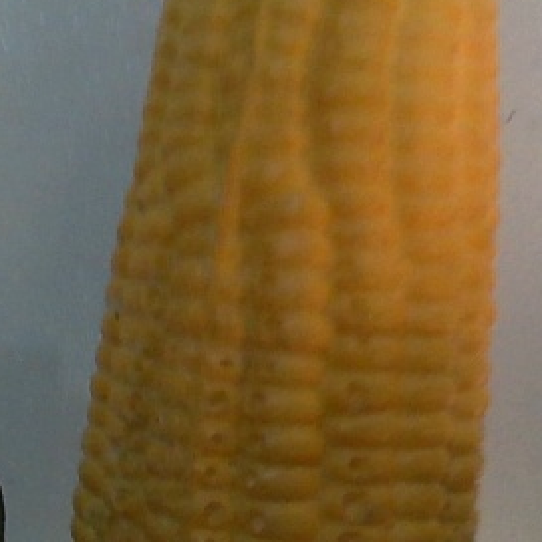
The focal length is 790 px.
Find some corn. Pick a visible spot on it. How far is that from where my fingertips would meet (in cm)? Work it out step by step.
Where the fingertips would meet: pixel (324, 506), depth ≈ 10.0 cm
Corn: pixel (292, 342), depth ≈ 7.6 cm
Ahead = object depth − fingertip depth = 7.6 − 10.0 = -2.4 cm
Right of the fingertips ≈ -0.5 cm
Down from the fingertips ≈ -2.1 cm
Total distance = √(ahead² + right² + down²) = √((-2.4)² + (-0.5)² + (-2.1)²) = 3.2 cm
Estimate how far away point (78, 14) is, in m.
0.117
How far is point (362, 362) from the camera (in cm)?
7.7
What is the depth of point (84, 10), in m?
0.117
